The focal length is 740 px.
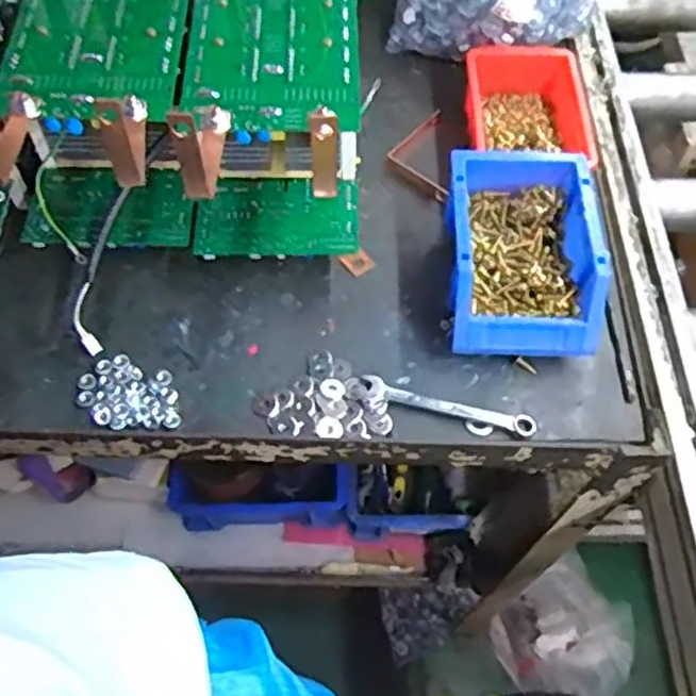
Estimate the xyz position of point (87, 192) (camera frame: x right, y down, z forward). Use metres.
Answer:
(-0.204, -0.122, 0.582)

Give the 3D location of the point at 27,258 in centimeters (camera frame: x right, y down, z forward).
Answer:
(-26.3, -7.4, 60.9)

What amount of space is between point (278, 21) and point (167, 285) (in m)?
0.219

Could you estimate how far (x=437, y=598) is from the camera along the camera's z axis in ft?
3.656

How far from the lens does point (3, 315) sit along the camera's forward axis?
57.1 centimetres

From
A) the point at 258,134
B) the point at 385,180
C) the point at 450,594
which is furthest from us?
the point at 450,594

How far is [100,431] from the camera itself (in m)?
0.517

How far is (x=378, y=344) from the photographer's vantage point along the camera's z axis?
1.867ft

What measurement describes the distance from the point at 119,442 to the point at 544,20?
0.515 meters

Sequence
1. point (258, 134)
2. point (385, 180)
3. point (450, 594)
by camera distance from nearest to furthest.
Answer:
point (258, 134) → point (385, 180) → point (450, 594)

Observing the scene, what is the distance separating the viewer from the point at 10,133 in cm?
48.5

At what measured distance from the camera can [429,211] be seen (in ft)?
2.120

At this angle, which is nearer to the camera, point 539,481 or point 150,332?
point 150,332

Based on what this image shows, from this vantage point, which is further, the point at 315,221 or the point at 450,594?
the point at 450,594

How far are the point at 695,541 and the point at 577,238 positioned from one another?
0.233 meters

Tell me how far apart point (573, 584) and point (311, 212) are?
67.6 centimetres

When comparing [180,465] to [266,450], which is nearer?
[266,450]

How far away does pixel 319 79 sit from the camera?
0.525 m

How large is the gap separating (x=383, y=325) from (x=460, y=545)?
35.8 cm

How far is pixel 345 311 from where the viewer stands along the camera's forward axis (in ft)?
1.935

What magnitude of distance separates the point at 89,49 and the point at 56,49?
2.3 centimetres

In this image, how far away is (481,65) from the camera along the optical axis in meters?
0.674

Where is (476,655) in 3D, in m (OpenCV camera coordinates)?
(0.190, 0.456, 1.102)
